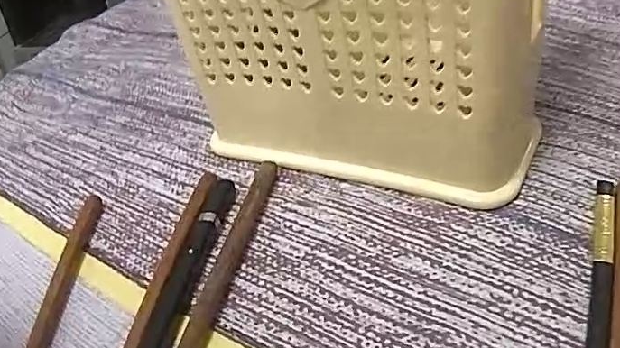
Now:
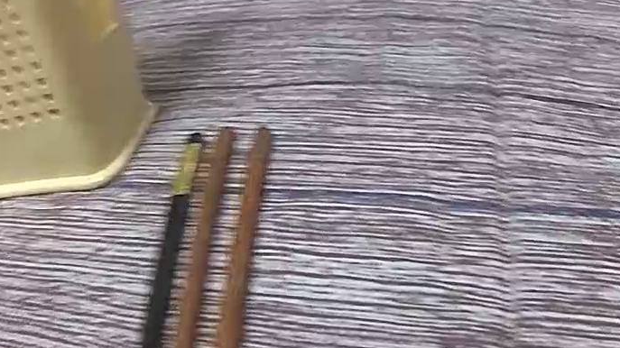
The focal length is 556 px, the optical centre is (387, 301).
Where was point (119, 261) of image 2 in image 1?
[528, 323]
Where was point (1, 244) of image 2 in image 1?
[347, 243]
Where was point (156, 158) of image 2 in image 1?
[555, 195]
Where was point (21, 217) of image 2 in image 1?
[374, 215]
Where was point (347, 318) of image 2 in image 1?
out of view
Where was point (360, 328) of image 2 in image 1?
out of view
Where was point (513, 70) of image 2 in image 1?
out of view
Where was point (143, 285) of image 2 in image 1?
out of view
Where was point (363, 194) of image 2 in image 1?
out of view
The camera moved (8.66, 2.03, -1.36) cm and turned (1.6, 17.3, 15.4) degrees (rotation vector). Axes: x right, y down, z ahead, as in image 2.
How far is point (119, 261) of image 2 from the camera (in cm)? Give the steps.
In image 1: (528, 323)
Lens distortion: too large to triangulate
Depth ~ 17.6 cm
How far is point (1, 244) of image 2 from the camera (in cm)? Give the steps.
In image 1: (347, 243)
Lens distortion: too large to triangulate
Depth ~ 18.6 cm
